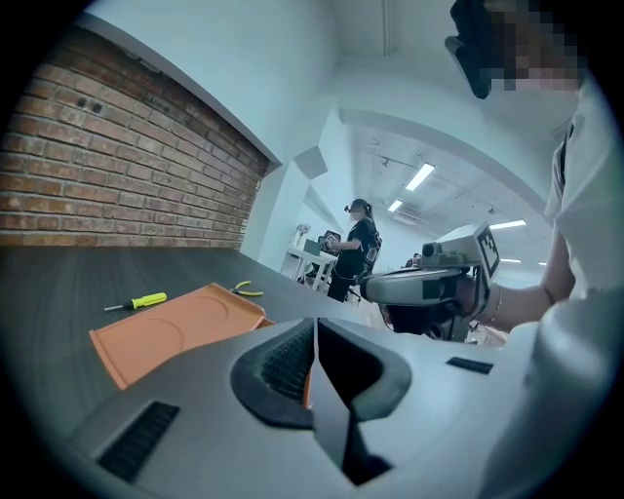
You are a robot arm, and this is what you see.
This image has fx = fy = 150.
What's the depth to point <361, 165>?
3.40 metres from the camera.

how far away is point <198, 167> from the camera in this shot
Its depth is about 0.59 metres.

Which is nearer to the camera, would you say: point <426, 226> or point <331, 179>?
The nearer one is point <331, 179>.

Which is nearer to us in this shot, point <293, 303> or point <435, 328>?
It's point <435, 328>.

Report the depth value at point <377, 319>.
Point <377, 319> sits about 2.39 metres away.

